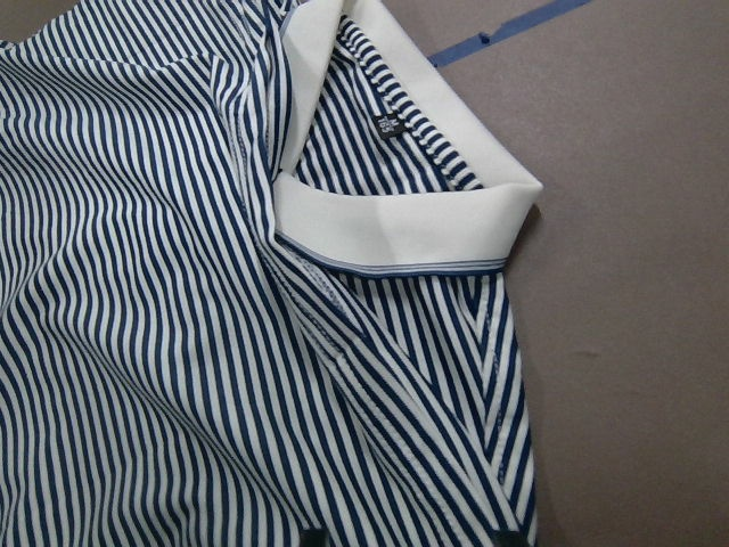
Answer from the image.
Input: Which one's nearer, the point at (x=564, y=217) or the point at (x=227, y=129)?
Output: The point at (x=564, y=217).
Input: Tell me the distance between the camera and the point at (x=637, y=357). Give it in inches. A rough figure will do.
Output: 8in.
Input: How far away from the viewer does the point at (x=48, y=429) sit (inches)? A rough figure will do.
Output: 10in.
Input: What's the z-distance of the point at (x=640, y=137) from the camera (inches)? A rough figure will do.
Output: 9in.
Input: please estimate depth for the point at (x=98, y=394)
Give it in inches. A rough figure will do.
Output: 10in.
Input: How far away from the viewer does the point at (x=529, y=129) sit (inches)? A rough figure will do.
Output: 10in.
